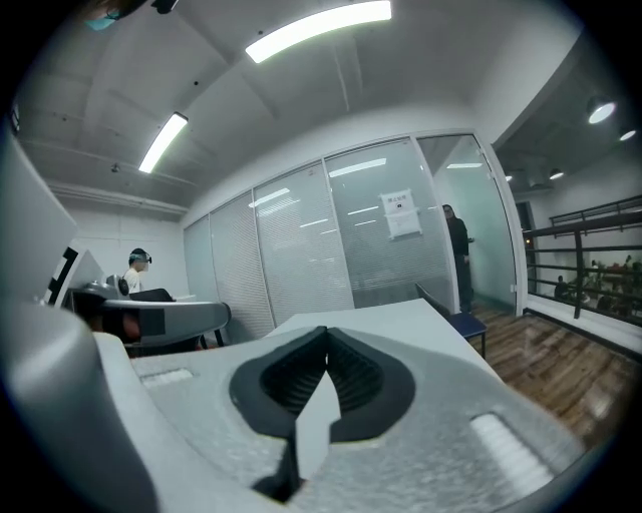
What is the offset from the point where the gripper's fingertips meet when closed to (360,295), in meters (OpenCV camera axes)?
(0.407, 0.408, 1.499)

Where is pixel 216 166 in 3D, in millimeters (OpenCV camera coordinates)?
(-2101, -1684, 2363)

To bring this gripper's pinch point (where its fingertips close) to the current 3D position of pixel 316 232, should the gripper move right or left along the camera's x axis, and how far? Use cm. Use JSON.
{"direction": "left", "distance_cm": 8.1}

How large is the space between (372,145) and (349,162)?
362mm

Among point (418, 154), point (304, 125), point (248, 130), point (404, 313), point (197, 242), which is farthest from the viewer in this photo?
point (197, 242)

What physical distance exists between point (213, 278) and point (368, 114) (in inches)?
138.00

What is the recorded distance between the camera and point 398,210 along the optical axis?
4.898ft

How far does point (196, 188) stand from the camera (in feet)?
8.42

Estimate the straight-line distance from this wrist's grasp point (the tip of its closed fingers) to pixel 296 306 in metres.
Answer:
1.86

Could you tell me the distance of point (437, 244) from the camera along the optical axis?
1.37m

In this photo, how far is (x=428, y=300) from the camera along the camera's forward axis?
2.965ft

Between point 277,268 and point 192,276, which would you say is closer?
point 277,268

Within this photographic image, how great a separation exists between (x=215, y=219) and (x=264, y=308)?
1771 millimetres

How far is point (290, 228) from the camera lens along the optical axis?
1.86 m

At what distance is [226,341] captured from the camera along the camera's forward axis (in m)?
2.26

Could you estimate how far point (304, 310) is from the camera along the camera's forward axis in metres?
1.79

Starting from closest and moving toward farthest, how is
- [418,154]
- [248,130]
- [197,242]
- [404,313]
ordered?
[404,313] → [418,154] → [248,130] → [197,242]

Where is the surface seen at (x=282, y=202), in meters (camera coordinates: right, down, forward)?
(-0.545, -0.658, 1.897)

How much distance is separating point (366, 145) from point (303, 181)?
0.89m

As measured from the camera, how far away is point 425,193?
1405mm

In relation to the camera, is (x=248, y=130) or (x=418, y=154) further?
(x=248, y=130)

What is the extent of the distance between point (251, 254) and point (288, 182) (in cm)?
112.4

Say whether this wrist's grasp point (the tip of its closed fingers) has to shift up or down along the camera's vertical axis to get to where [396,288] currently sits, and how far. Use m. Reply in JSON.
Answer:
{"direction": "down", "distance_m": 0.317}

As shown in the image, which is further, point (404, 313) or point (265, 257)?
point (265, 257)

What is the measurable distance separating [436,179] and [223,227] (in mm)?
3111

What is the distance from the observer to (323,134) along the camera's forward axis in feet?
5.72

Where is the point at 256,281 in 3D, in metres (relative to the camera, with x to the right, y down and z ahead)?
(-0.951, 0.394, 2.013)
